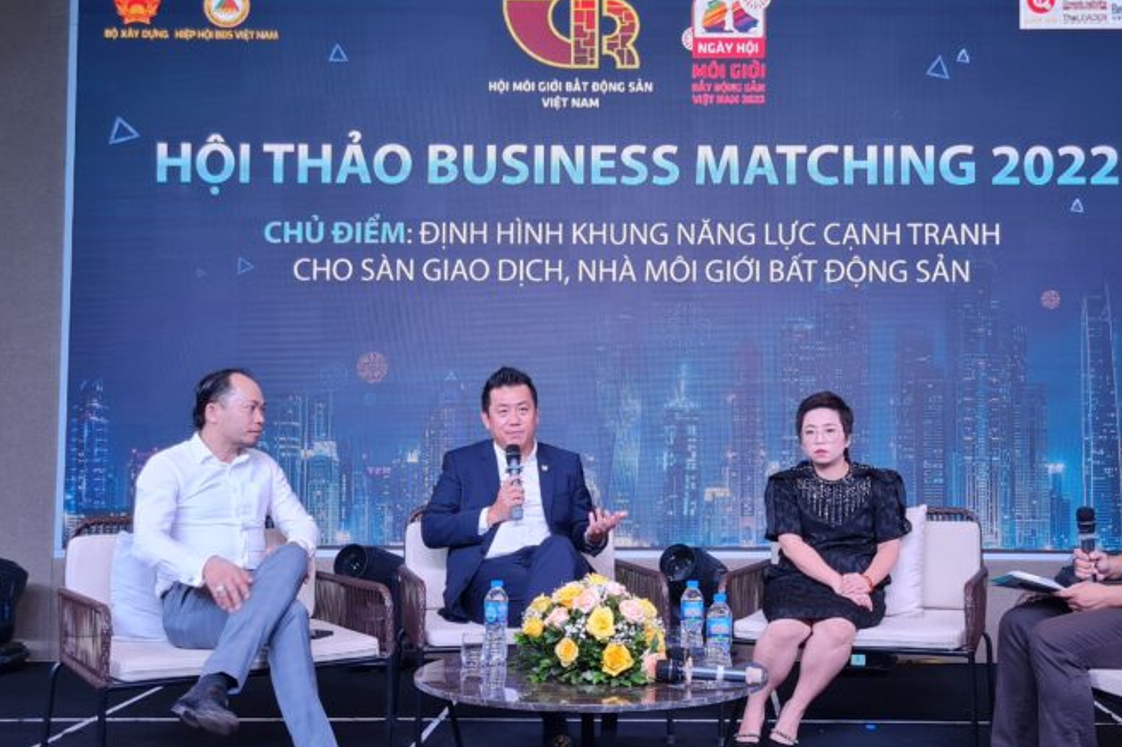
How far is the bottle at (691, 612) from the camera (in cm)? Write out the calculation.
Opposite edges: (693, 579), (691, 655)
Real size ~ 20.2 cm
Size in pixels = sqrt((693 - 691)**2 + (655 - 579)**2) = 76 px
Focal length ~ 1310 px
Distance = focal length * real size / size in pixels = 1310 * 20.2 / 76 = 348.2 cm
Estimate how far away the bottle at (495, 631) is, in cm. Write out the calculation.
Opposite edges: (497, 578), (494, 670)
Real size ~ 24.3 cm
Size in pixels = sqrt((497 - 494)**2 + (670 - 578)**2) = 92 px
Distance = focal length * real size / size in pixels = 1310 * 24.3 / 92 = 346.0 cm
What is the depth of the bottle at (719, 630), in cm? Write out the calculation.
Opposite edges: (721, 586), (721, 664)
Real size ~ 19.1 cm
Size in pixels = 664 - 586 = 78 px
Distance = focal length * real size / size in pixels = 1310 * 19.1 / 78 = 320.8 cm
